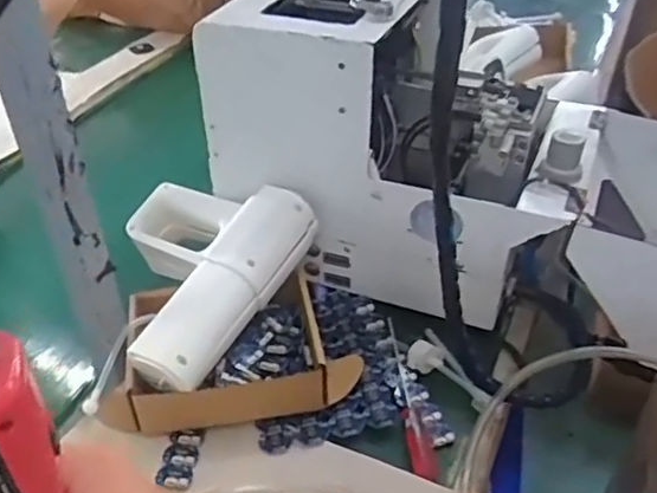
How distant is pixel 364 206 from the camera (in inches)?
25.07

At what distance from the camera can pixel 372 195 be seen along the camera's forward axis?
625 mm

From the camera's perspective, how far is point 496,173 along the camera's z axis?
23.73 inches

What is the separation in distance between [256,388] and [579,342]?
34.8cm

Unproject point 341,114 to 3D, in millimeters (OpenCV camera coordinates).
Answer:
(10, -115, 603)

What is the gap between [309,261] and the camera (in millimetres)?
705

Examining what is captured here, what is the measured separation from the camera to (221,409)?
1.843ft

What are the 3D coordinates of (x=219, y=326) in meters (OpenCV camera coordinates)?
(-0.090, 0.066, 0.555)

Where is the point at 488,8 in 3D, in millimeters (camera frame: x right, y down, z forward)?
(293, -440, 1315)

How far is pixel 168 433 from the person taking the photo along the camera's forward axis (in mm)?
565

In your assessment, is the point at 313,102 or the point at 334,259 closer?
the point at 313,102

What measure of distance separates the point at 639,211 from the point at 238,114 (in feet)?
1.494

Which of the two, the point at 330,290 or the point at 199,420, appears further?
the point at 330,290

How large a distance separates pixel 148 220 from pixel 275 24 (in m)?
0.240

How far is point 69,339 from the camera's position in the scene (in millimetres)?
1148

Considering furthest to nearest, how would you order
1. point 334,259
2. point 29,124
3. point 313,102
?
point 334,259 > point 313,102 > point 29,124

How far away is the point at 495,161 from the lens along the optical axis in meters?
0.598

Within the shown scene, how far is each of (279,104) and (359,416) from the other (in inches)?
11.29

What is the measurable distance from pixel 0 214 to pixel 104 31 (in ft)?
1.816

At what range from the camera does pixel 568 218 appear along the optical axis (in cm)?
57.8

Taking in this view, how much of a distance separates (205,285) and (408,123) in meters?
0.276

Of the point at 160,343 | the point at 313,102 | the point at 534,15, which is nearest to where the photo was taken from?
the point at 160,343

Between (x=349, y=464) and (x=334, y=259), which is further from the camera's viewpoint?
(x=334, y=259)
